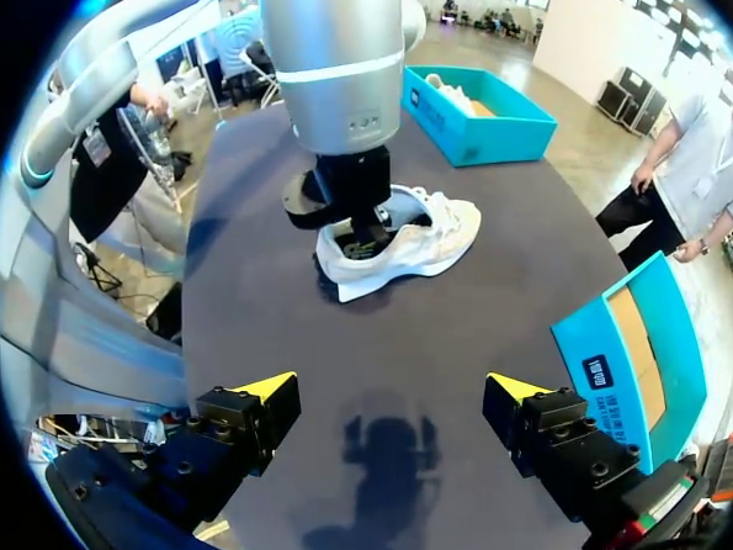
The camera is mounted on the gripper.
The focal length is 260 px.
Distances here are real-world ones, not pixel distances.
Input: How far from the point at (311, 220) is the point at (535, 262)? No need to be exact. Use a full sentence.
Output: Going straight from the point at (535, 262) to the point at (311, 220) covers 41 cm.
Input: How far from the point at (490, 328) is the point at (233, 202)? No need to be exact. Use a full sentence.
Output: Going straight from the point at (233, 202) to the point at (490, 328) covers 60 cm.
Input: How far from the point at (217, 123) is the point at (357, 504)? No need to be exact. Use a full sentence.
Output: Going straight from the point at (357, 504) to the point at (217, 123) covers 353 cm.
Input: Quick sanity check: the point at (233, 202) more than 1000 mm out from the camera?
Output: nope
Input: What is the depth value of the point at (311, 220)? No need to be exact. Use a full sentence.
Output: The point at (311, 220) appears at a camera distance of 26 cm.
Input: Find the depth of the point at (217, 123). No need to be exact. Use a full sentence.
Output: Looking through the camera, the point at (217, 123) is about 238 cm away.
